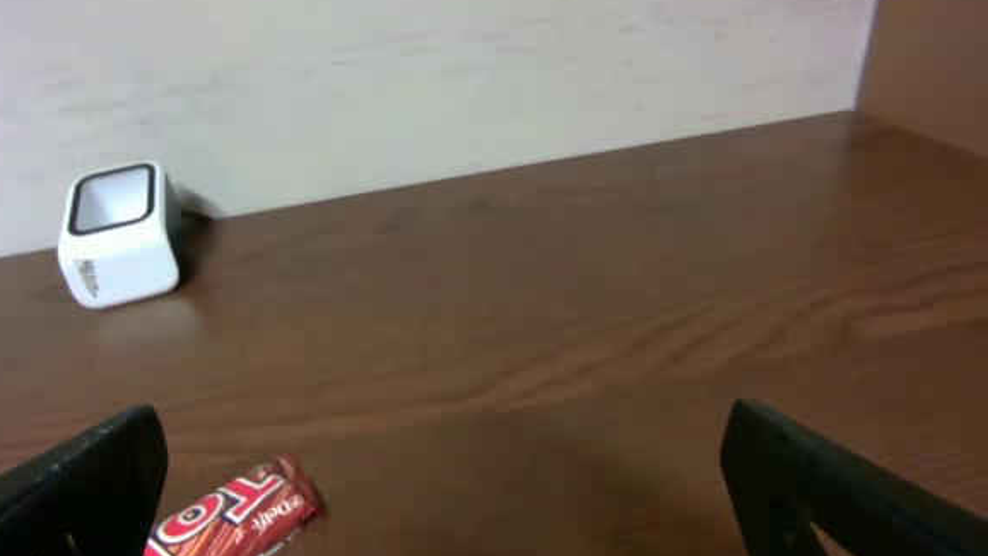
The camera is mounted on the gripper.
If both were identical tools, which would look larger to this wrist camera, the candy bar or the scanner?
the candy bar
Suppose a check flags an error unless the candy bar sits left of the gripper from the camera's view. Would the check pass?
yes
In a camera frame with z pointing forward, is the z-offset from the scanner to the candy bar positive or negative?
negative
If paint floods the photo upward from the bottom, does the candy bar stay clear of it longer than the scanner?
no
